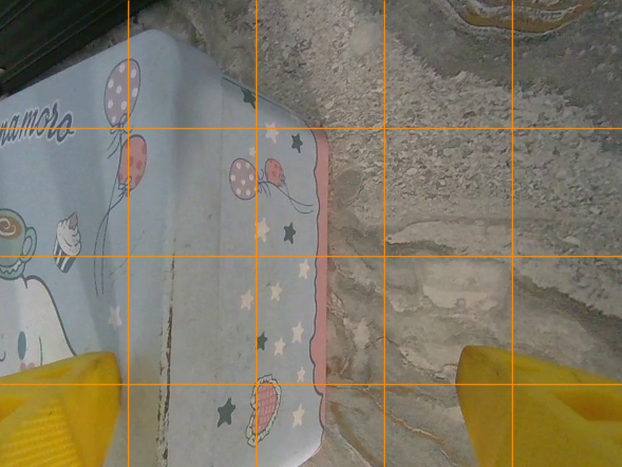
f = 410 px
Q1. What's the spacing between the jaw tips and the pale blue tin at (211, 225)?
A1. 3.8 centimetres

